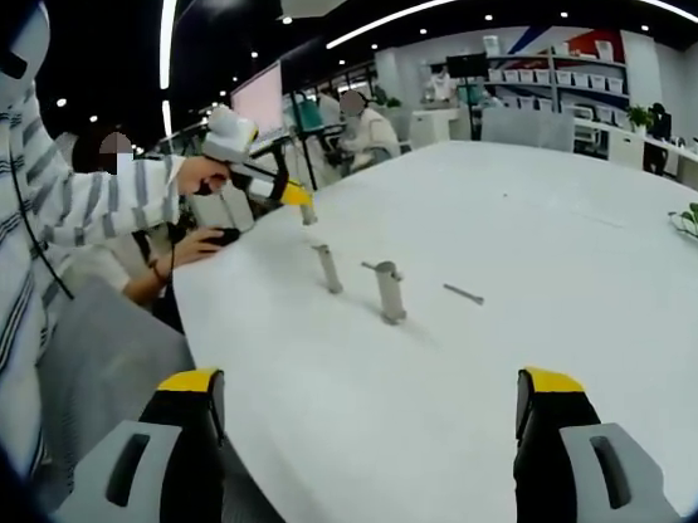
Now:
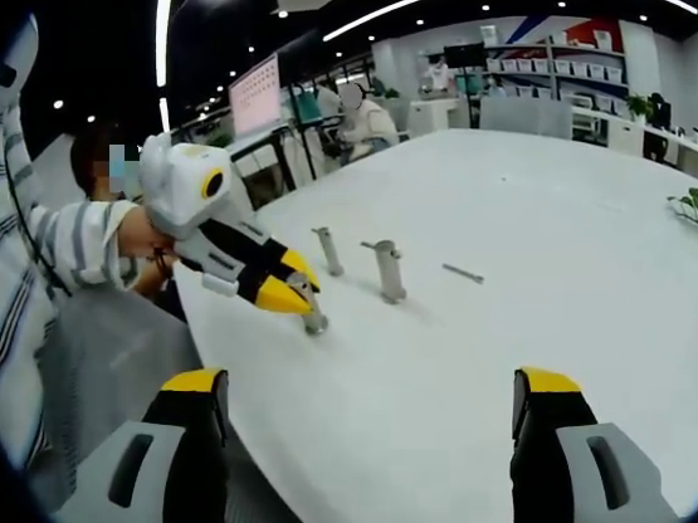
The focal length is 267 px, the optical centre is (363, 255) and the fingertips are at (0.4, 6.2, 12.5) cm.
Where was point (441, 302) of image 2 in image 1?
[441, 324]
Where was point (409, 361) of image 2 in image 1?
[408, 383]
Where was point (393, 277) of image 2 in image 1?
[393, 298]
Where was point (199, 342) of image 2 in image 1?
[194, 352]
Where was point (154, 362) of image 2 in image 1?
[151, 374]
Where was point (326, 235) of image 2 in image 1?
[326, 253]
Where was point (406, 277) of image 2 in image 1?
[407, 298]
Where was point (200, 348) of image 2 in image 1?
[196, 359]
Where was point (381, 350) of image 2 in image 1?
[381, 371]
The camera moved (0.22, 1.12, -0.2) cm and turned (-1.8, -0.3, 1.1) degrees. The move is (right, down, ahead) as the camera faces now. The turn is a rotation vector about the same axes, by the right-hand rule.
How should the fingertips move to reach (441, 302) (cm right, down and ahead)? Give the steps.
Match in image 1: (441, 324)
Lens distortion: too large to triangulate
Estimated depth ≈ 25.7 cm
Right of the camera ≈ 7.9 cm
Down from the camera ≈ 4.8 cm
Offset = (right, down, depth) - fingertips = (7.9, 4.8, 25.7) - (0.4, 6.2, 12.5) = (7.5, -1.4, 13.2) cm
Between the fingers? no
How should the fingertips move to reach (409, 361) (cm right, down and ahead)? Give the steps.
Match in image 1: (408, 383)
Lens distortion: too large to triangulate
Estimated depth ≈ 21.0 cm
Right of the camera ≈ 3.9 cm
Down from the camera ≈ 8.9 cm
Offset = (right, down, depth) - fingertips = (3.9, 8.9, 21.0) - (0.4, 6.2, 12.5) = (3.5, 2.7, 8.5) cm
Between the fingers? no
